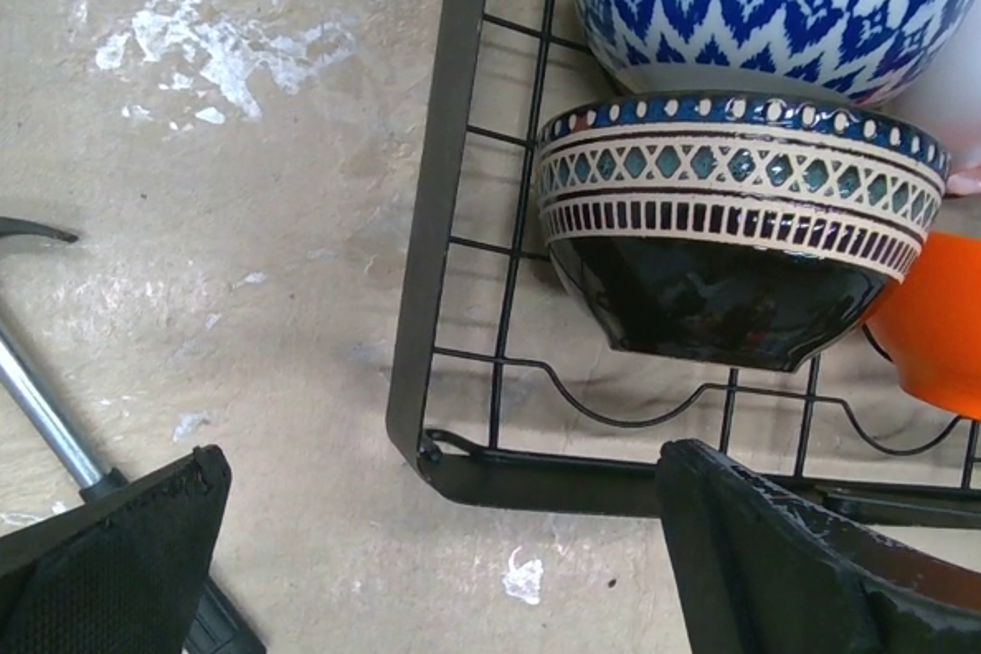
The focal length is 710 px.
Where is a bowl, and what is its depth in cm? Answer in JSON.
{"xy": [740, 205], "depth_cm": 15.8}
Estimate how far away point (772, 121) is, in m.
0.154
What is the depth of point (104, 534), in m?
0.098
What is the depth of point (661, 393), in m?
0.278
